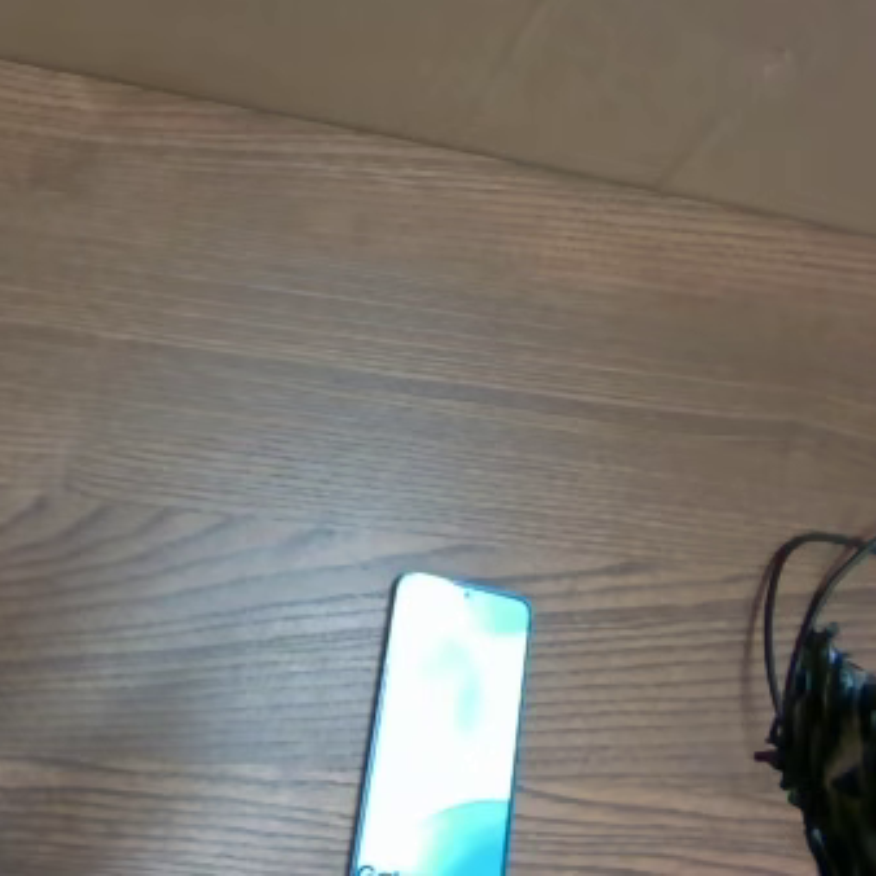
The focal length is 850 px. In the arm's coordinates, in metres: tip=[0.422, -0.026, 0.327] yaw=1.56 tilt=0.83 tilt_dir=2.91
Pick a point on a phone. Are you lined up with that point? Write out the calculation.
Phone: pixel (436, 812)
Spot straight below the gripper: (157, 713)
Offset right in the image ~ 0.135 m
Offset up in the image ~ -0.045 m
Image right, in the arm's axes = (cos(yaw), sin(yaw)) = (cos(1.56), sin(1.56)) = (0.011, 1.000)
Image up, in the arm's axes = (-sin(yaw), cos(yaw)) = (-1.000, 0.011)
Move = offset right * image right + offset up * image up = 0.135 * (0.011, 1.000) + (-0.045) * (-1.000, 0.011) = (0.046, 0.135) m
Goal = tip + move = (0.422, -0.026) + (0.046, 0.135) = (0.468, 0.109) m
Length of the move = sqrt(0.046**2 + 0.135**2) = 0.143 m
Lined up (within 0.02 m)? 0.143 >= 0.02, so no
